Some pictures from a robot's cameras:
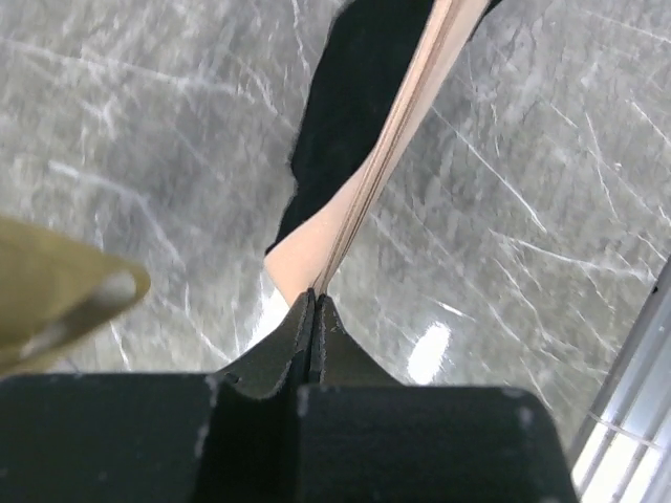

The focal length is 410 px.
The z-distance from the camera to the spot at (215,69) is 36.8 cm.
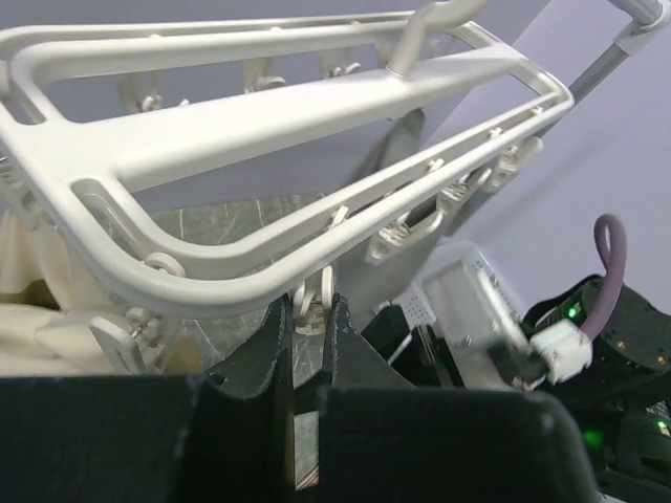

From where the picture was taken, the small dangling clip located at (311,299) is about 13.4 cm away.
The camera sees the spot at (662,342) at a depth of 21.8 cm.
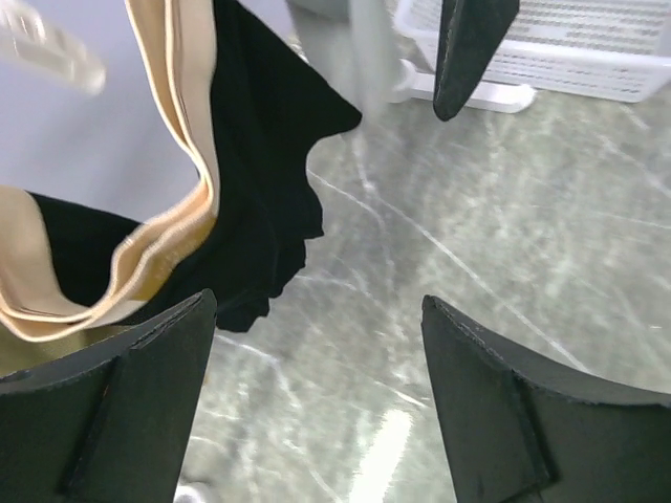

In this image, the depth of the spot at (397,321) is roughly 49.4 cm.
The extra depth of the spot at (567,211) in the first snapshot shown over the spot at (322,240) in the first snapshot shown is 20.0 cm.
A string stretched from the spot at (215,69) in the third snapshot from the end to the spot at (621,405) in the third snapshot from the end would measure 46.4 cm.
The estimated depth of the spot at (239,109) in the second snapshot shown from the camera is 15.7 cm.
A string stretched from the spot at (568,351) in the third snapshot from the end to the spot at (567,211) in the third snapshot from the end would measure 12.2 cm.
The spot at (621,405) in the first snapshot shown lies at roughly 35.2 cm from the camera.
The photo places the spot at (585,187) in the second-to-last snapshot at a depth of 71.8 cm.
